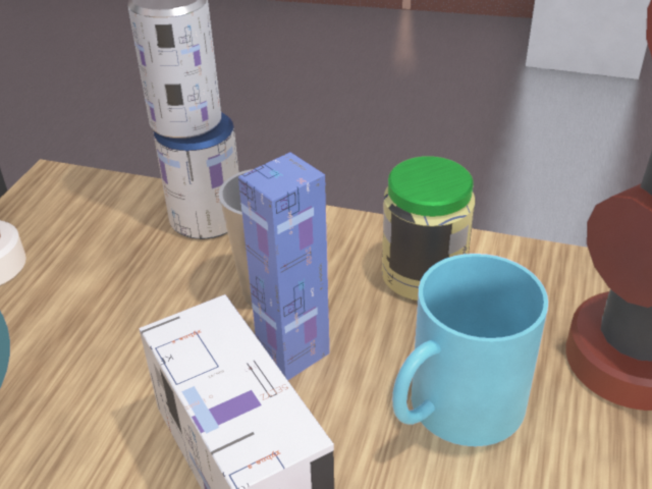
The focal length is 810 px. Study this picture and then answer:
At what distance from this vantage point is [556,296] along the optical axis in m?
0.72

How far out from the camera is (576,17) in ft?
8.70

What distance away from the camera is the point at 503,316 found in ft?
2.04

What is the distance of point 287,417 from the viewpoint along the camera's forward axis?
512 mm

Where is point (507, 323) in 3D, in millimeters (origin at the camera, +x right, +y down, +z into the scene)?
(141, 61, 622)

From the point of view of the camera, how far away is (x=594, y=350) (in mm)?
623

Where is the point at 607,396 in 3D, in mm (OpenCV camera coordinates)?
(219, 118, 623)

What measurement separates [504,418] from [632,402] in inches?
4.28

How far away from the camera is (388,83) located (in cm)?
273.6

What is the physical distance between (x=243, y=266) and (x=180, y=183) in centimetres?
11.9

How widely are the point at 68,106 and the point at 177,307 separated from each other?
2116 millimetres

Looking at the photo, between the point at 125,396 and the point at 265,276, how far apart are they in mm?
158

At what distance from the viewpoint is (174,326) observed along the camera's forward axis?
577 mm

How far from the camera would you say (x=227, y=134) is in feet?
2.44

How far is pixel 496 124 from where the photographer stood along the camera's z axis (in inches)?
98.97

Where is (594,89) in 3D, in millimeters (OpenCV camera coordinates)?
(896, -519, 2678)
